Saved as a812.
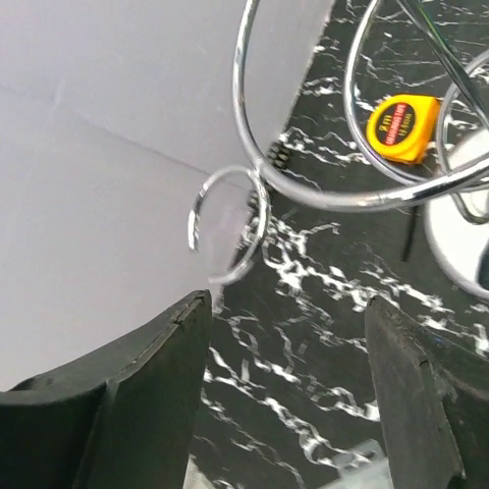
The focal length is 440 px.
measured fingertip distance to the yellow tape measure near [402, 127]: 27.8 cm.
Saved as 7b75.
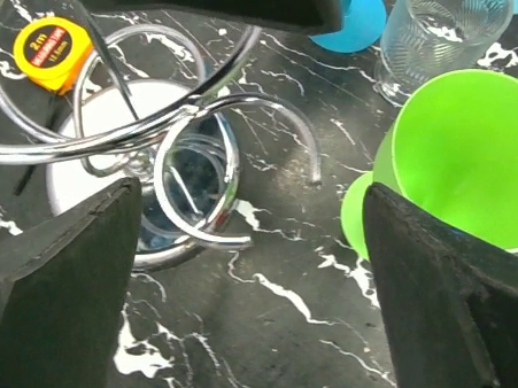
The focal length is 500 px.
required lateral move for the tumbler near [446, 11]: Right.
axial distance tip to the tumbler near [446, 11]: 20.1 cm.
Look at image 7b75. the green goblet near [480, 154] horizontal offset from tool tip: Right by 12.3 cm.
